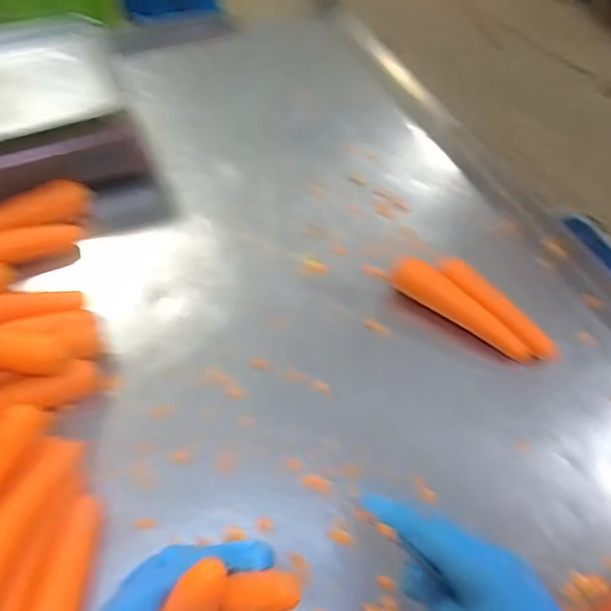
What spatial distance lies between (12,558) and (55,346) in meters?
0.214

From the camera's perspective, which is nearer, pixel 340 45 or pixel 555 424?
pixel 555 424

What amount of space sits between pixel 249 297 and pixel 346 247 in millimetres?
157

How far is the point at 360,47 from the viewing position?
961 millimetres

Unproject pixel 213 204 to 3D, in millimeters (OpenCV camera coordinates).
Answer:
(-136, -150, 774)

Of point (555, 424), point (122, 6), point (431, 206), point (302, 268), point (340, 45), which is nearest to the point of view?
point (555, 424)

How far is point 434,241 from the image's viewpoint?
75.0cm

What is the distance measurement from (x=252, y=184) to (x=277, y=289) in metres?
0.203

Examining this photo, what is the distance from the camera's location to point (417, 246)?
73.3 cm

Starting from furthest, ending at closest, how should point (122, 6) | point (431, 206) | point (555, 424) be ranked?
point (122, 6)
point (431, 206)
point (555, 424)

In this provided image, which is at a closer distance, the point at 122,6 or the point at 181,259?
the point at 181,259

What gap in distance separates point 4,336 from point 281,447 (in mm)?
325

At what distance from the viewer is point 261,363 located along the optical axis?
0.635 metres

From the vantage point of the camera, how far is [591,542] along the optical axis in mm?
538

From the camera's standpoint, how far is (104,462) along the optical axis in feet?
1.799

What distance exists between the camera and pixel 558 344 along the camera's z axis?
67.1 cm

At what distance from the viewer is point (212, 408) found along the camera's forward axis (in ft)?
1.977

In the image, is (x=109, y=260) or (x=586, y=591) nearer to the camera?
(x=586, y=591)

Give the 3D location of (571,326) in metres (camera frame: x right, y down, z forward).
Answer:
(0.349, 0.028, 0.682)

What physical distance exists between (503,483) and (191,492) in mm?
337

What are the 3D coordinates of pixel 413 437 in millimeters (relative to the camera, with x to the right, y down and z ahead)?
(122, 150, 592)

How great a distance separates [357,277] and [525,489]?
321mm

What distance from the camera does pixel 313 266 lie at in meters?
0.712
